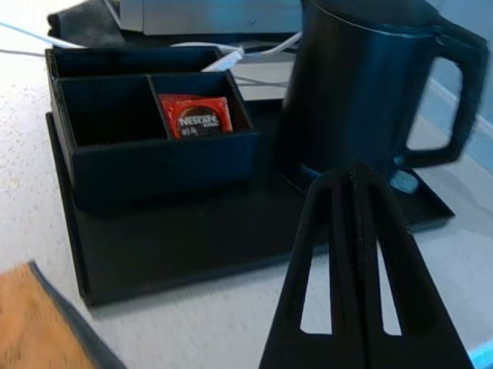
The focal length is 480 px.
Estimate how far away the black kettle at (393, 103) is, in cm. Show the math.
Physical size ≈ 17.5 cm
Edges: (290, 77), (473, 123)
Apparent size = sqrt((473 - 290)^2 + (123 - 77)^2) = 189 px
Distance from the camera = focal length * physical size / apparent size = 480 * 17.5 / 189 = 44.4 cm
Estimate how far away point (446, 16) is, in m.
0.63
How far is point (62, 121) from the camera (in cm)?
38.7
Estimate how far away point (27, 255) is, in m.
0.37
